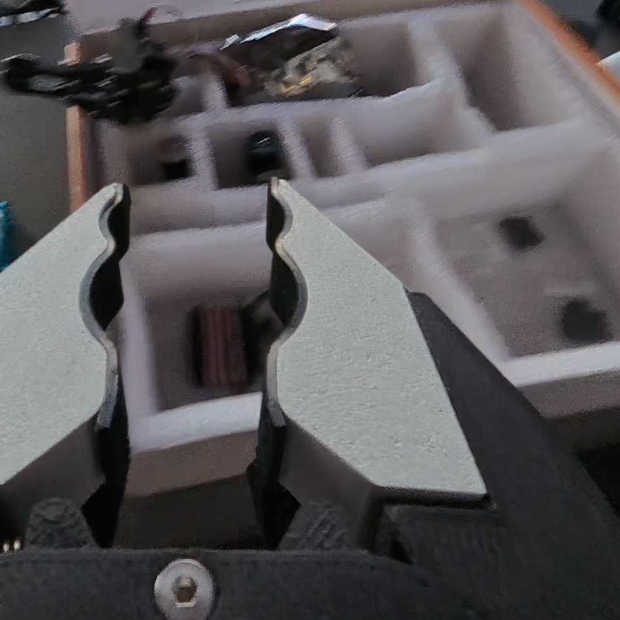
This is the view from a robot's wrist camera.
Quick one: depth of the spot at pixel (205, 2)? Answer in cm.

34.7cm.

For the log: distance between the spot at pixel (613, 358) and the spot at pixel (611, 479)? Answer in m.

0.067m.

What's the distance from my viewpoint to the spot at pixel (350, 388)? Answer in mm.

81mm.

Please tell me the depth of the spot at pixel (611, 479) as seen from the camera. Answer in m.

0.305m.

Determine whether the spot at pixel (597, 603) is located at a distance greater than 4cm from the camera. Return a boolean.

True

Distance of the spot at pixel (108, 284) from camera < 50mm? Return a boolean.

False

